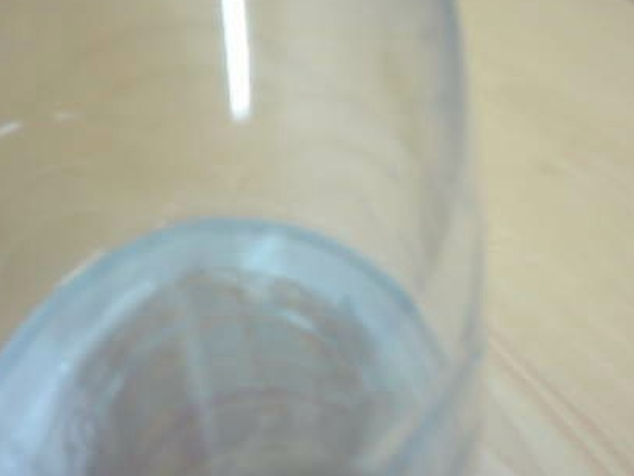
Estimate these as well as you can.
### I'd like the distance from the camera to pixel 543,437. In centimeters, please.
~26.1 centimeters

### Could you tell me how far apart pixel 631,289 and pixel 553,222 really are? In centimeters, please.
~4.6 centimeters

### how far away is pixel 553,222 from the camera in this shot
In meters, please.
~0.338 meters

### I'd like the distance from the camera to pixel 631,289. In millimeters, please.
~317 millimeters

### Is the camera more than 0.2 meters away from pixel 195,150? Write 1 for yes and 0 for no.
1

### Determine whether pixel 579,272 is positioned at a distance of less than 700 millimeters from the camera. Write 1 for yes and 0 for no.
1

